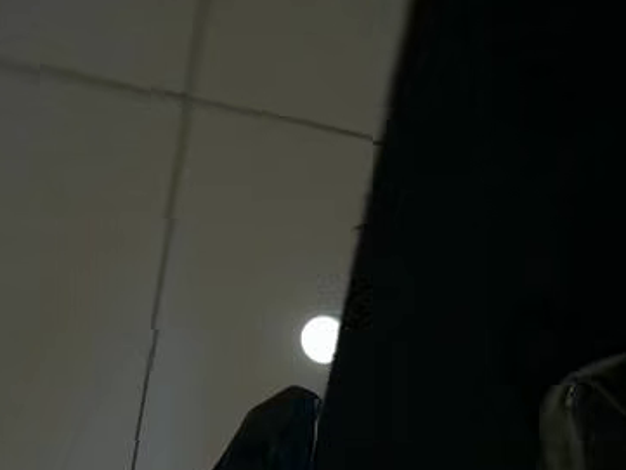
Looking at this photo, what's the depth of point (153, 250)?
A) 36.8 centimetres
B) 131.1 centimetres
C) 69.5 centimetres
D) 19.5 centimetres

C)

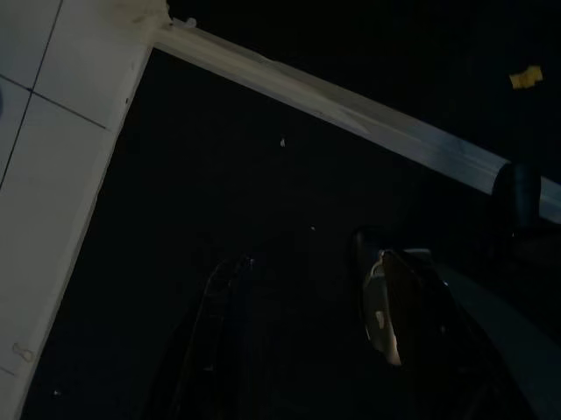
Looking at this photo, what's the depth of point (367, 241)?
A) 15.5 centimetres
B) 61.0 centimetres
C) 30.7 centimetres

B)

